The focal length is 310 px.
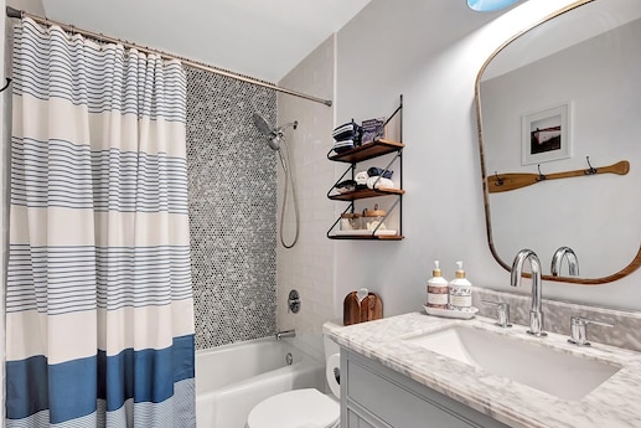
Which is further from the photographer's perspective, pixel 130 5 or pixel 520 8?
pixel 130 5

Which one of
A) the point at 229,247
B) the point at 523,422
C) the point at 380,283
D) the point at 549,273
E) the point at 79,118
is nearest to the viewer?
the point at 523,422

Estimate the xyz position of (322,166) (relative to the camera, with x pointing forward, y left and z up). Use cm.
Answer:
(206, -2, 30)

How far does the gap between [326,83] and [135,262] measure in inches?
60.6

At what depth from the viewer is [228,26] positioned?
77.8 inches

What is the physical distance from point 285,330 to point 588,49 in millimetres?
2288

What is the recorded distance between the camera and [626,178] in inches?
32.6

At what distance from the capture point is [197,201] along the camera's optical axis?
2.30 m

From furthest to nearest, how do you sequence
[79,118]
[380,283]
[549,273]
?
[380,283] → [79,118] → [549,273]

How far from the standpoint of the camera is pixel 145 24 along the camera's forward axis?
196 centimetres

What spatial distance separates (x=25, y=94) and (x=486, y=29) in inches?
67.0

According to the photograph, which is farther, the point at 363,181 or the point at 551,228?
the point at 363,181

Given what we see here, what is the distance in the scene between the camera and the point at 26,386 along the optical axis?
3.57 ft

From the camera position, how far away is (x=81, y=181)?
47.8 inches

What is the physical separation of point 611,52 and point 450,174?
56cm

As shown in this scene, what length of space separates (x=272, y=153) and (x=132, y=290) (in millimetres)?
1648

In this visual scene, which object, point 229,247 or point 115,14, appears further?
point 229,247

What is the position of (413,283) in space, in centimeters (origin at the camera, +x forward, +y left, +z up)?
(141, -43, -32)

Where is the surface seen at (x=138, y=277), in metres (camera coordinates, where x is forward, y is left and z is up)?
(1.28, 0.76, -0.27)

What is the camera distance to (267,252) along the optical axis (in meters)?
2.56

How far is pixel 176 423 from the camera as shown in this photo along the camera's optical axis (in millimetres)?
1341

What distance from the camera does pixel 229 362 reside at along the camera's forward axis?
2.23 m

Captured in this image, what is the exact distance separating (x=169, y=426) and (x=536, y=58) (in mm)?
1966
